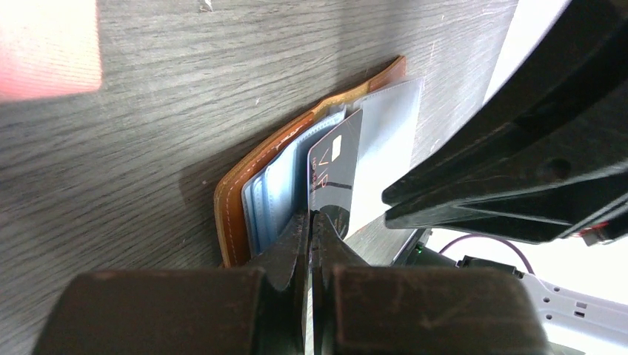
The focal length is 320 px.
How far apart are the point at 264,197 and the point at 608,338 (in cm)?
38.3

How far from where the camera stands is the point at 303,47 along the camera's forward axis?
0.12 metres

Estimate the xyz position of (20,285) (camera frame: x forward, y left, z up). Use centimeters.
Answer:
(7.1, 6.6, -2.4)

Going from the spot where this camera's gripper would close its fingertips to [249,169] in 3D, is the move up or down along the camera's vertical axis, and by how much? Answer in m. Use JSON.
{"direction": "up", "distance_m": 0.021}

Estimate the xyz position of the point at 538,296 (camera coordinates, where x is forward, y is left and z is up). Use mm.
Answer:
(355, -253, -132)

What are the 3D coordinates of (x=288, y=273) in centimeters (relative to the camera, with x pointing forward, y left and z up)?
(7.6, 0.6, -2.2)

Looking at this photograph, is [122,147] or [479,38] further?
[479,38]

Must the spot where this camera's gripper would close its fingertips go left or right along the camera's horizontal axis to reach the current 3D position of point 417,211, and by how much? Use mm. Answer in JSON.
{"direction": "right", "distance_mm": 51}

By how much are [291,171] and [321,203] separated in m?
0.03

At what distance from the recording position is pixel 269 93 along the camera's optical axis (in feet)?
0.37

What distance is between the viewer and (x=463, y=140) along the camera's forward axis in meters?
0.14

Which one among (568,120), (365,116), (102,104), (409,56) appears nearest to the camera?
(102,104)

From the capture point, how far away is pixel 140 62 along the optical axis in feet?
0.24

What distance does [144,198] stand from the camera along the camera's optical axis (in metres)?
0.09

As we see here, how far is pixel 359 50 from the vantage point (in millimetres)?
154

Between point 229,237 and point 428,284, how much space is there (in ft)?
0.29

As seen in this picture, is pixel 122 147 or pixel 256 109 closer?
pixel 122 147

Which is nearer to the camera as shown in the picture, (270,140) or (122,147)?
(122,147)

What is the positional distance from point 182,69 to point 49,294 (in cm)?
6.4

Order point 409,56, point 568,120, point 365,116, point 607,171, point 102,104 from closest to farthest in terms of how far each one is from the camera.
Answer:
1. point 102,104
2. point 607,171
3. point 568,120
4. point 365,116
5. point 409,56

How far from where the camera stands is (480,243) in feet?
1.59

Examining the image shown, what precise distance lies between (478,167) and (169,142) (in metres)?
0.12

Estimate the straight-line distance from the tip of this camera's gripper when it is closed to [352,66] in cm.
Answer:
7.6

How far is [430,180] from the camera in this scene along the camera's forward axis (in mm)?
152

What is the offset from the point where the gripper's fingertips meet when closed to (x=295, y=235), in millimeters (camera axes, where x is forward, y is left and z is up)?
(-41, 4, -1)

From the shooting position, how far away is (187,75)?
85 mm

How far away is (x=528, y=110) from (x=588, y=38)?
27mm
